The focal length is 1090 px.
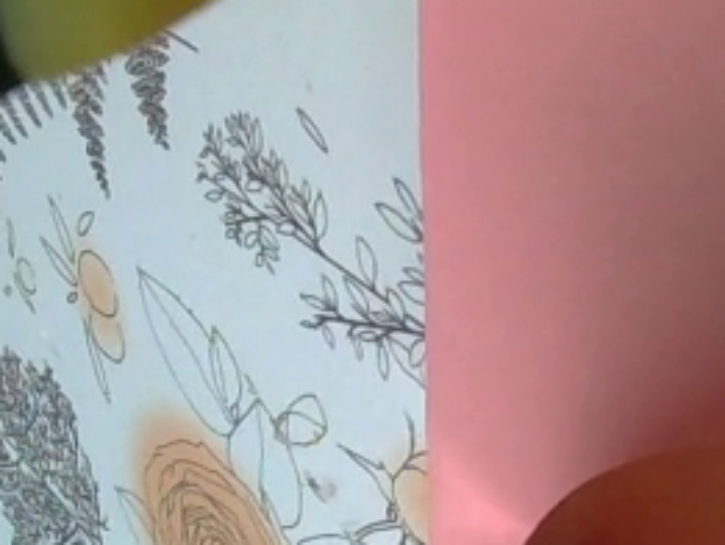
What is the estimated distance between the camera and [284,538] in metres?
0.148

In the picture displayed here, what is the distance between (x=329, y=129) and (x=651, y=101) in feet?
0.134

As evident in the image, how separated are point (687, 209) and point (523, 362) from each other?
0.085 ft

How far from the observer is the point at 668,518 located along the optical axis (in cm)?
8.8

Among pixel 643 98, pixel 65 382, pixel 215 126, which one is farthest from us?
pixel 65 382

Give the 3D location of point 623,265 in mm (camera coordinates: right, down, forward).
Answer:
(22, -1, 90)

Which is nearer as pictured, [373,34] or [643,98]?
[643,98]

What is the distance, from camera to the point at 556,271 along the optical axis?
0.315 feet

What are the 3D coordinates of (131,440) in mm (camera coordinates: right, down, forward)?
(-35, 26, 174)

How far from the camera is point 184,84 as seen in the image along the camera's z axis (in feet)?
0.434

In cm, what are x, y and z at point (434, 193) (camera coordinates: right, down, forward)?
(0.7, -0.8, 10.5)

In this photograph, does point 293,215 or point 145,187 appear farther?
point 145,187

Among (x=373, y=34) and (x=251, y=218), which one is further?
(x=251, y=218)

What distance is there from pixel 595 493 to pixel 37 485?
5.59 inches

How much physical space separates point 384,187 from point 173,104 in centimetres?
3.8

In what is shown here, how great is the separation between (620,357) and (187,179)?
2.59 inches

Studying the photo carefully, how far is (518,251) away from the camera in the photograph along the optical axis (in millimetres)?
99

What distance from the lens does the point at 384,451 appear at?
124 millimetres

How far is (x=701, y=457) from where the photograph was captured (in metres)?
0.086

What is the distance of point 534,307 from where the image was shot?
0.099m

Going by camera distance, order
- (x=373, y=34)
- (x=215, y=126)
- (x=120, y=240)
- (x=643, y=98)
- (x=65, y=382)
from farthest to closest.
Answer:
(x=65, y=382) > (x=120, y=240) > (x=215, y=126) > (x=373, y=34) > (x=643, y=98)

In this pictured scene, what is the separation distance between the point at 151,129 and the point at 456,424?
0.188 ft

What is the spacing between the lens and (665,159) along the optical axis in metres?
0.083
